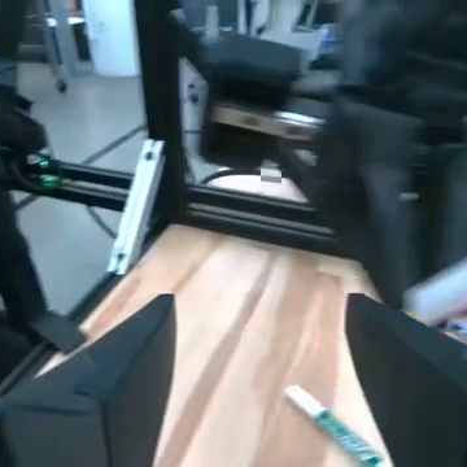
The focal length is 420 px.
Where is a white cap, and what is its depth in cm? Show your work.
Location: (299, 396)
Opposite edges: (288, 387), (320, 414)
Size in pixels = sqrt((320 - 288)^2 + (414 - 387)^2) = 42 px
True size: about 3.0 cm
Depth = focal length * true size / size in pixels = 420 * 3.0 / 42 = 30.0 cm
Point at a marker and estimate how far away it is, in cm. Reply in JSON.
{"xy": [353, 445], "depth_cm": 28.8}
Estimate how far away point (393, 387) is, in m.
0.08
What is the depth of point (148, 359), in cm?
7.8
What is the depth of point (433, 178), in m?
0.17
